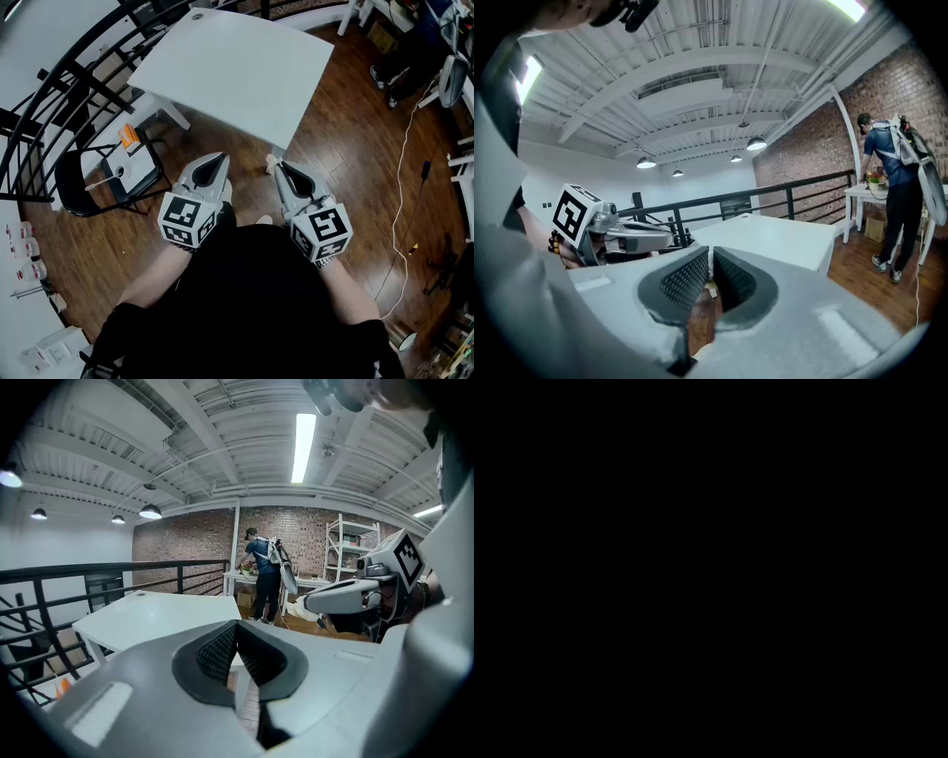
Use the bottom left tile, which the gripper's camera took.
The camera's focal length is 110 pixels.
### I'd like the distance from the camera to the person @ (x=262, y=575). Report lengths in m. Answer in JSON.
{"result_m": 1.65}

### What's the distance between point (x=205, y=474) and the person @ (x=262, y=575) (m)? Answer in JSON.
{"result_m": 2.68}

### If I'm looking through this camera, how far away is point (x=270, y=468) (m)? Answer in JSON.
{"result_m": 1.96}

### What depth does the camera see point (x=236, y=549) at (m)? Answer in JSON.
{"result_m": 2.86}

